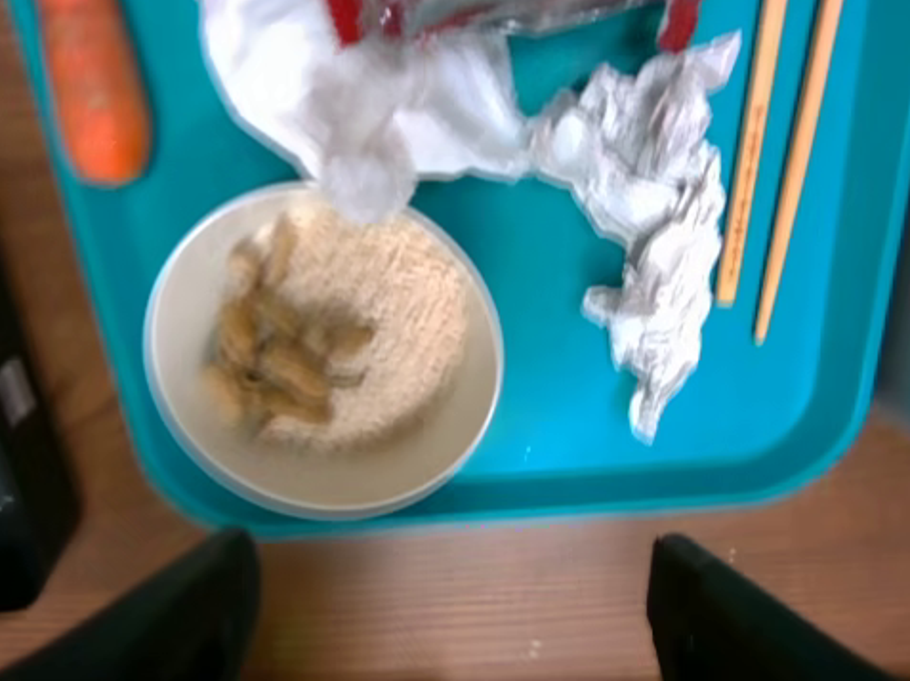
### how far do my fingers have to go to hit the white tissue at (620, 145), each way
[millimeters] A rough figure will do.
57mm right / 38mm up / 149mm forward.

### Is the carrot or the teal tray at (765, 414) nearer my end effector?
The carrot.

